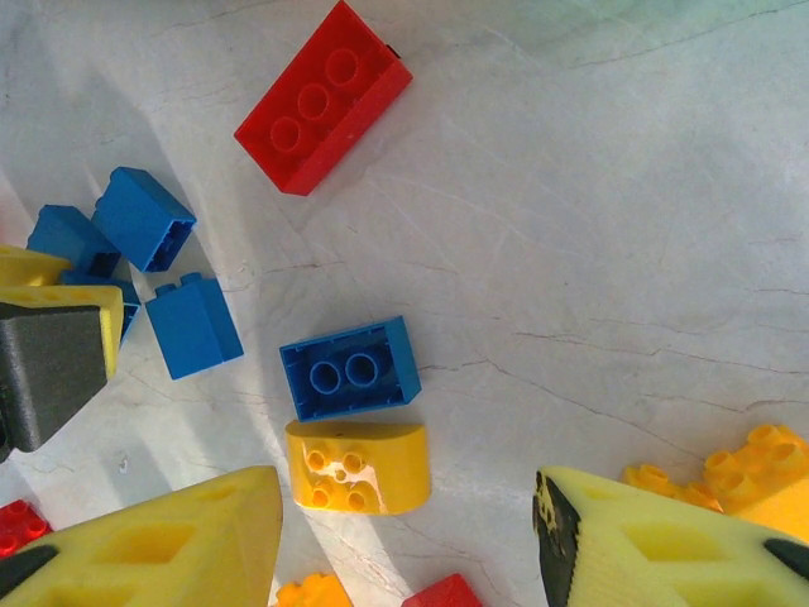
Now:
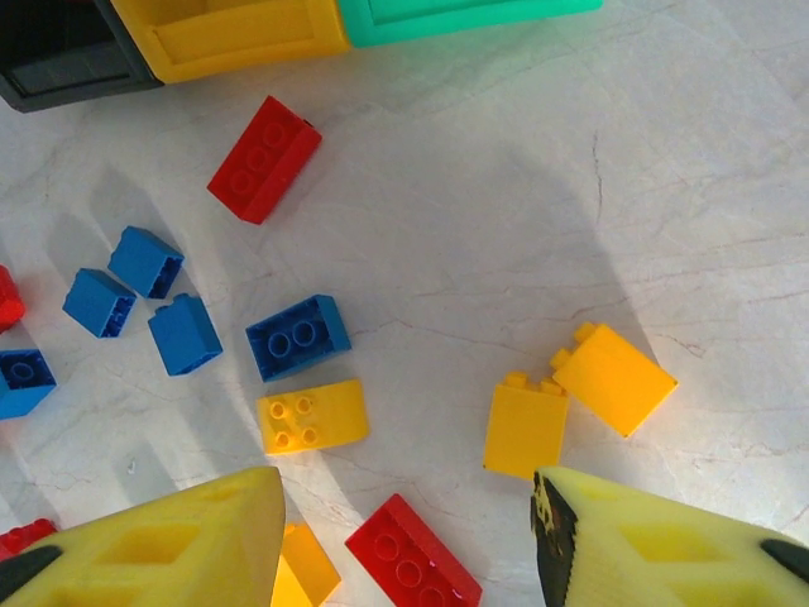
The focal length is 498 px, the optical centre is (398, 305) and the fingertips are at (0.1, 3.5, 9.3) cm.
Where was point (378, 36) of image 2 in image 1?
out of view
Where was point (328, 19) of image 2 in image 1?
out of view
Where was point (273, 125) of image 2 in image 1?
[343, 53]
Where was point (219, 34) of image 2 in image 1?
out of view
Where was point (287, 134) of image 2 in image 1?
[363, 71]
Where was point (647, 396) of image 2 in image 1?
out of view
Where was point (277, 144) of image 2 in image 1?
[346, 84]
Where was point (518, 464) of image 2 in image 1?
out of view
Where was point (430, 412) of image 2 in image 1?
[515, 486]
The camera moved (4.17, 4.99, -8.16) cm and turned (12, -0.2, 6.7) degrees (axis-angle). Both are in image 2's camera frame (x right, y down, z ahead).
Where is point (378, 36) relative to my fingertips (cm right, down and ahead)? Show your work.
In image 1: out of view, so can't triangulate
Depth: about 24.5 cm
Right of the camera: about -1.0 cm
Down from the camera: about -13.4 cm
From the fingertips = (right, down, depth) - fingertips = (-1.0, -13.4, 24.5) - (0.1, 3.5, 9.3) = (-1.1, -16.9, 15.2) cm
Between the fingers? no
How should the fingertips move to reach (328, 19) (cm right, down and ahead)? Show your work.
In image 1: out of view, so can't triangulate
Depth: about 24.3 cm
Right of the camera: about -3.5 cm
Down from the camera: about -14.1 cm
From the fingertips = (right, down, depth) - fingertips = (-3.5, -14.1, 24.3) - (0.1, 3.5, 9.3) = (-3.6, -17.6, 15.0) cm
Between the fingers? no
